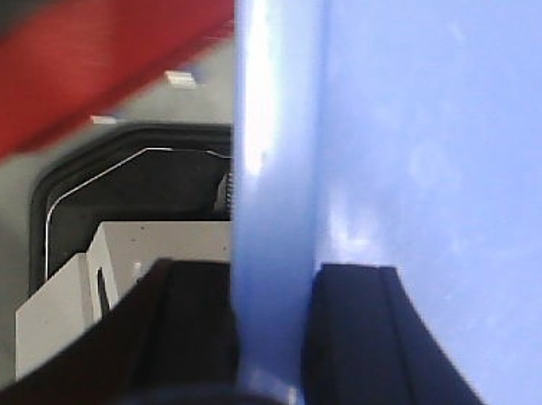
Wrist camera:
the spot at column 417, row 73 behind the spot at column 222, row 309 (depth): 39 mm
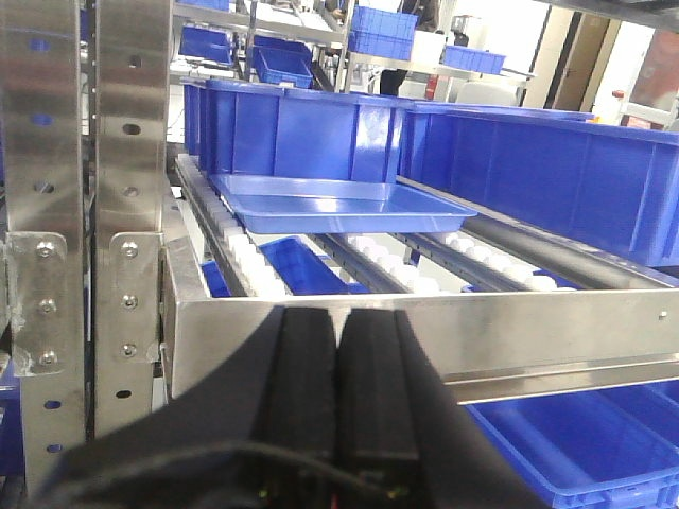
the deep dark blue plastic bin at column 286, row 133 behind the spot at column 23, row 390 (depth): 394 mm
